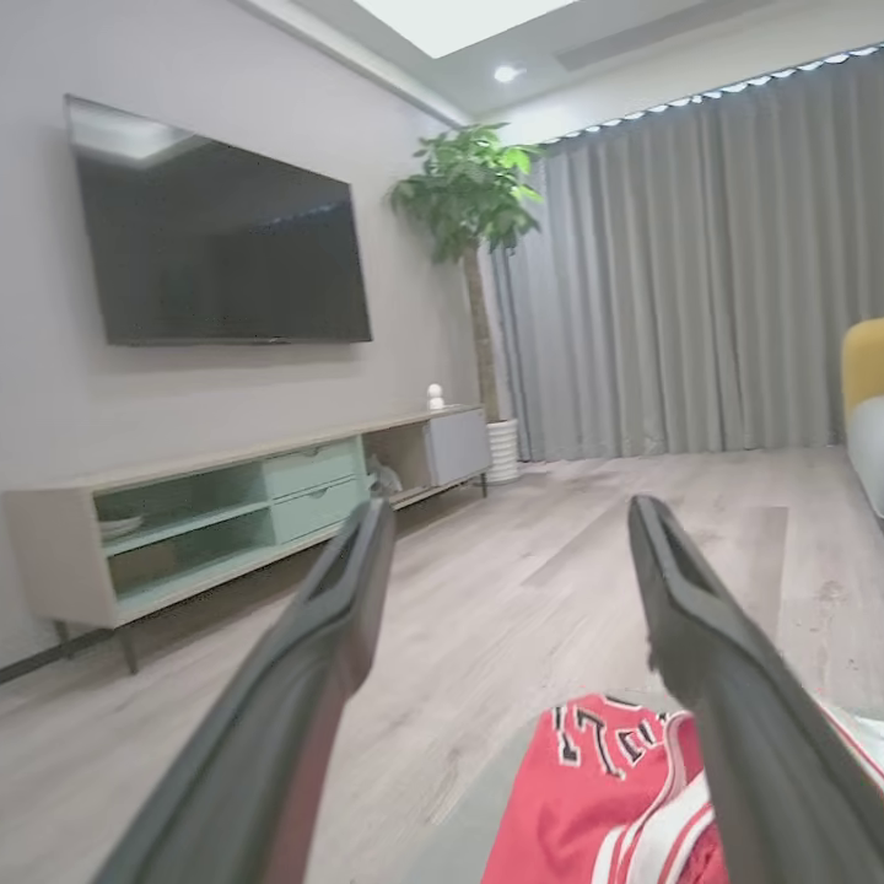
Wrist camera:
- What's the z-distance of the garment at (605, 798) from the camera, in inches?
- around 12.2 in
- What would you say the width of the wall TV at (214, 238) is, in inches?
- around 28.2 in
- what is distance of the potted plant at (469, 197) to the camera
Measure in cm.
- around 309.7 cm
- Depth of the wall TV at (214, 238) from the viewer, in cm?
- around 205.0 cm
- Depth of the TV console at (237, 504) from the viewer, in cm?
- around 196.8 cm
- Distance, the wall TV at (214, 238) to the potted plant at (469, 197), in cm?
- around 146.4 cm
